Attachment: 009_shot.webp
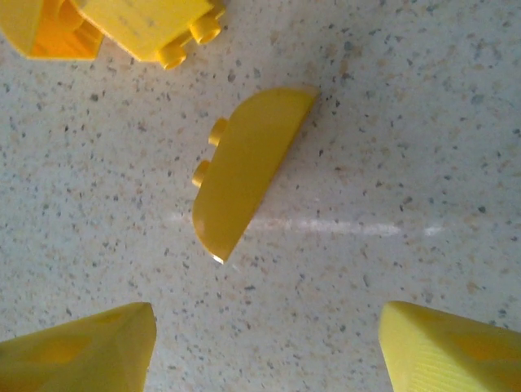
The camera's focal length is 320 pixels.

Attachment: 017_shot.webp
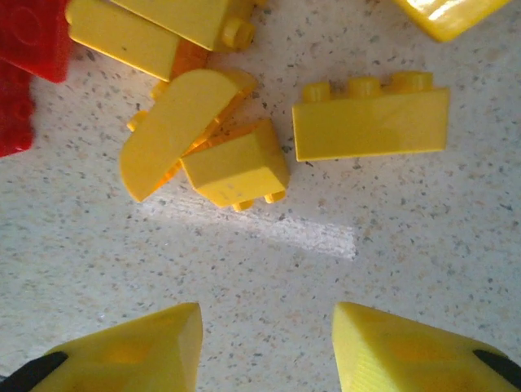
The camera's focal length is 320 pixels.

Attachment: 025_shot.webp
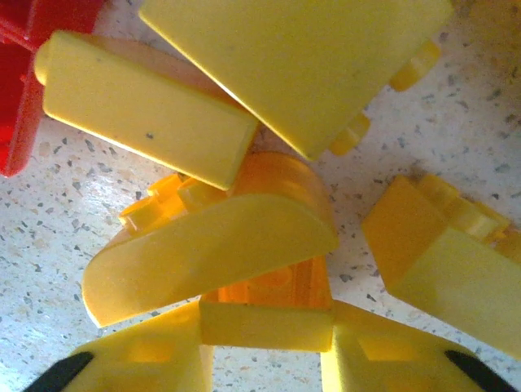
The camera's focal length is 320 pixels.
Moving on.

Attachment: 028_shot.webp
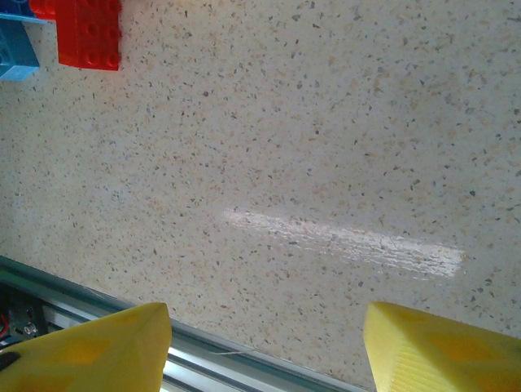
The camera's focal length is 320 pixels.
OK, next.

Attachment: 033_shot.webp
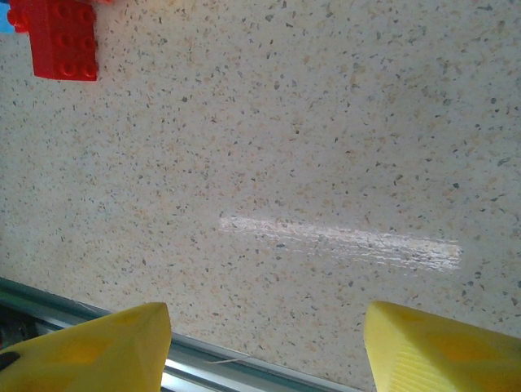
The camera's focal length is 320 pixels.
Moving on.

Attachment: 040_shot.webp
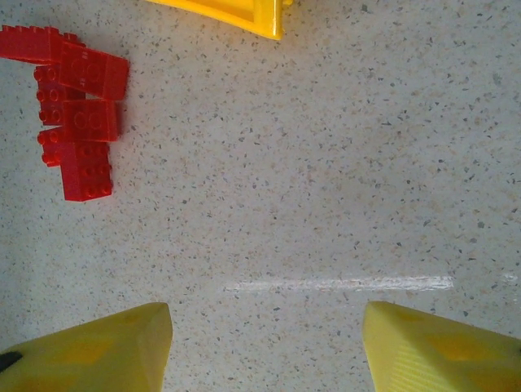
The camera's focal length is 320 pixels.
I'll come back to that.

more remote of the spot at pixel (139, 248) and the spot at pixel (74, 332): spot at pixel (139, 248)
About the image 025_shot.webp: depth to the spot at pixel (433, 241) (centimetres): 6
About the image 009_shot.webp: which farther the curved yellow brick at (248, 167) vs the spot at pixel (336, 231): spot at pixel (336, 231)
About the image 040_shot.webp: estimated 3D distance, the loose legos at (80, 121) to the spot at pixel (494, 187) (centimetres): 29
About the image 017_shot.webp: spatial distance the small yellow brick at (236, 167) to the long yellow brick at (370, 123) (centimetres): 5
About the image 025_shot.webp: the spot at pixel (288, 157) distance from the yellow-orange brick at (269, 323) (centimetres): 4
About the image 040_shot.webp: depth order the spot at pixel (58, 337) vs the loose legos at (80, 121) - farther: loose legos at (80, 121)
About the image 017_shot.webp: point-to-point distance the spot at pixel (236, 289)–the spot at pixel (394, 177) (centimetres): 10
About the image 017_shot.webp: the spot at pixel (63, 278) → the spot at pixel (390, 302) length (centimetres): 20
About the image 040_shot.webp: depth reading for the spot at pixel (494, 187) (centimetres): 18
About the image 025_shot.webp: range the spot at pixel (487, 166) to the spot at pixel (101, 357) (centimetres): 10
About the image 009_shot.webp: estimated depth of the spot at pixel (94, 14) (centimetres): 9
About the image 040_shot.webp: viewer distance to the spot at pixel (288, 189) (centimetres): 22
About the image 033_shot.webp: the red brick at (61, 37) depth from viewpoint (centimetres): 19
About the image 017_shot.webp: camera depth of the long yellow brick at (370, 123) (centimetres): 10
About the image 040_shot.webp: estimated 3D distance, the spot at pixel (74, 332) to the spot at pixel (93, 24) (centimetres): 27
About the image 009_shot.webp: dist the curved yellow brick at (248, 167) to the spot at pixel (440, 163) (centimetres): 7
